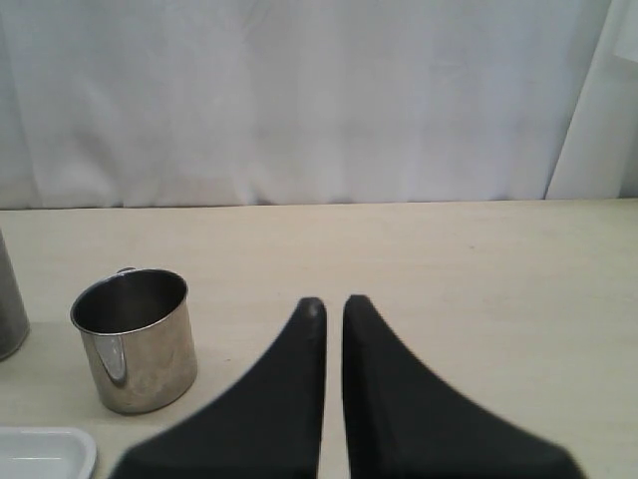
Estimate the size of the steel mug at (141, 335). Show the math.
Actual size ≈ 11.3 cm
Edges: (118, 272), (166, 404)
Size in pixels = sqrt((166 - 118)^2 + (404 - 272)^2) = 140 px
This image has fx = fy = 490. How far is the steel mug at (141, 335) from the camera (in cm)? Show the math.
Depth = focal length * actual size / size in pixels = 490 * 11.3 / 140 = 39.5 cm
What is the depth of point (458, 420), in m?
0.07
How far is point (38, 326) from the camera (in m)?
0.48
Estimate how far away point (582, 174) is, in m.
0.72
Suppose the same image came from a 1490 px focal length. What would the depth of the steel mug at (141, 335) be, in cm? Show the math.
Depth = focal length * actual size / size in pixels = 1490 * 11.3 / 140 = 120.3 cm
